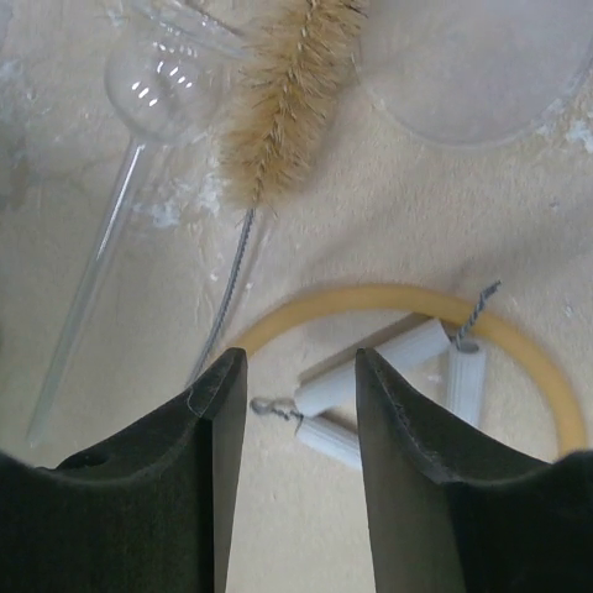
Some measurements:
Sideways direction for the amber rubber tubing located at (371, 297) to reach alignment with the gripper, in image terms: left.
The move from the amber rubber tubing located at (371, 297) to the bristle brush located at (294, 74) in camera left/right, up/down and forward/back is 0.9 in left, 2.4 in up and 0.8 in back.
